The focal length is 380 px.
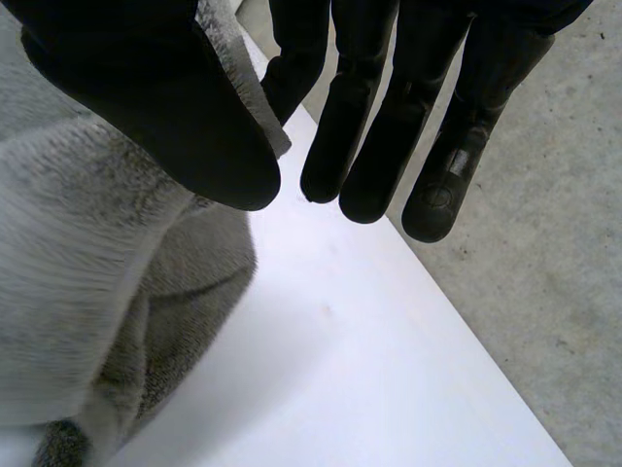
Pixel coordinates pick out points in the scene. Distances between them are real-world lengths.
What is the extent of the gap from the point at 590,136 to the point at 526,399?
1.415 feet

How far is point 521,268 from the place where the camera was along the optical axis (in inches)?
24.78

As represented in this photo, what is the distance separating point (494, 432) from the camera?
54.1 cm

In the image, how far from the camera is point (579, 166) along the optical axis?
22.58 inches

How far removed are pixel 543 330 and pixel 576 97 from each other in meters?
0.365

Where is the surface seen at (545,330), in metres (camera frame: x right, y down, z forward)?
(0.385, 0.161, 0.614)

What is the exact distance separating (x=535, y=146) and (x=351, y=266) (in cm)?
35.6

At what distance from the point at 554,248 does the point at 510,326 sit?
14.8 centimetres

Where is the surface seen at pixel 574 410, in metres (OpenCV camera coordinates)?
(0.422, 0.283, 0.598)

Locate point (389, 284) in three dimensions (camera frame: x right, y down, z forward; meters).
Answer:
(0.126, 0.084, 0.592)

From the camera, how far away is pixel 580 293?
58.3 centimetres

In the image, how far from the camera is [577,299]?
0.586 m

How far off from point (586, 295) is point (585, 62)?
0.348 meters

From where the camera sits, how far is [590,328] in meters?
0.579

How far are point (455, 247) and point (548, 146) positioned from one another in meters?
0.218

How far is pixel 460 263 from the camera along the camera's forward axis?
2.251ft

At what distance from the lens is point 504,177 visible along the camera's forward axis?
24.95 inches

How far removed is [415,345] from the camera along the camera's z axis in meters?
0.540
